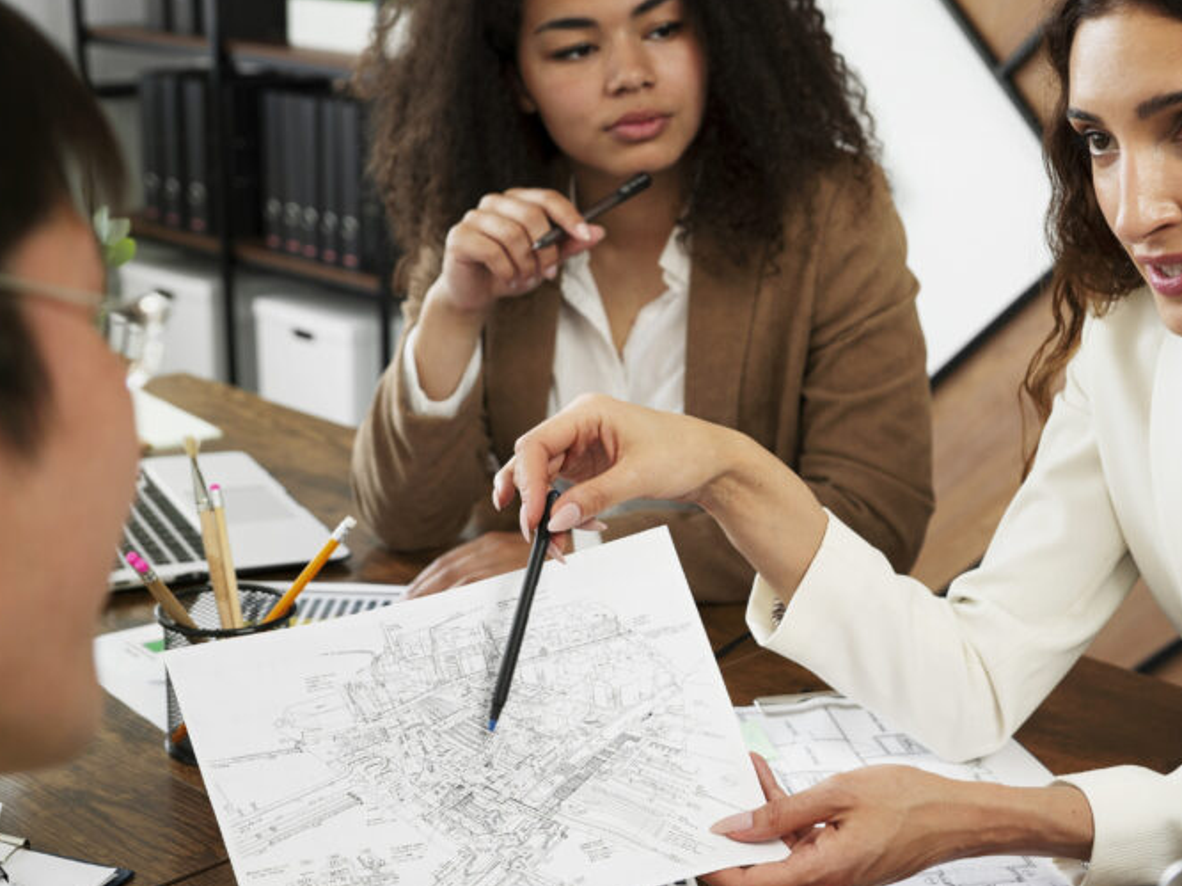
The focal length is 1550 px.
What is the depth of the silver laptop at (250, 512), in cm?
167.8
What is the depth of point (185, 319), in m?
3.766
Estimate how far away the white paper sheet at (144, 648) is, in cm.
140.2
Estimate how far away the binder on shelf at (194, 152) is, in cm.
367.0
